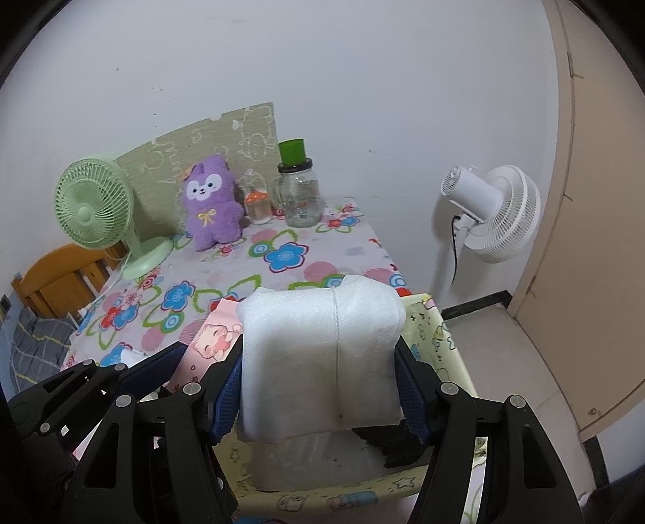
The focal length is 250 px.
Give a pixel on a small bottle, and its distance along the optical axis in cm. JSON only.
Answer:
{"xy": [257, 207], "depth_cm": 54.9}

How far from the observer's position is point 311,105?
49.1 centimetres

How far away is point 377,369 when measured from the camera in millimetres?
95

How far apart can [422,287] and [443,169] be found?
1.526 ft

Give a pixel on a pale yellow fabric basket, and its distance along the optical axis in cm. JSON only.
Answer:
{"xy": [439, 346], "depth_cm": 17.7}

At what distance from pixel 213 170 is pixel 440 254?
0.78 metres

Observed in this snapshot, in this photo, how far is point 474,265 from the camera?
36.84 inches

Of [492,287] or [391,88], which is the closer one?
[391,88]

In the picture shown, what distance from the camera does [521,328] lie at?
39.69 inches

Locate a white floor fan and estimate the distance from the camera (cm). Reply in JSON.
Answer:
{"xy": [492, 213], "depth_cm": 51.3}

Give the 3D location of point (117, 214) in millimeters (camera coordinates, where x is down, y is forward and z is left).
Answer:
(-127, 372, 417)

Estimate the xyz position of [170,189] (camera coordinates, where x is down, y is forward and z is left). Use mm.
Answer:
(-234, 553, 404)

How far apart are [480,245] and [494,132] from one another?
16.01 inches

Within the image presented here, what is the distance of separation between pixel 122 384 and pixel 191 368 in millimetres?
44

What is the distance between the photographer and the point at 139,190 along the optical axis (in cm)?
52.7

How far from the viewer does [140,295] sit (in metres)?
0.43

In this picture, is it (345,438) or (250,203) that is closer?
(345,438)

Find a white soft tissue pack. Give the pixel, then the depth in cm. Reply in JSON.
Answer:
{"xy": [323, 359], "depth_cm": 9.5}

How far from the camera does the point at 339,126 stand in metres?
0.53

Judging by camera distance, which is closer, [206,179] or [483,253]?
[206,179]

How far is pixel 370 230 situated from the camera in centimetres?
49.2
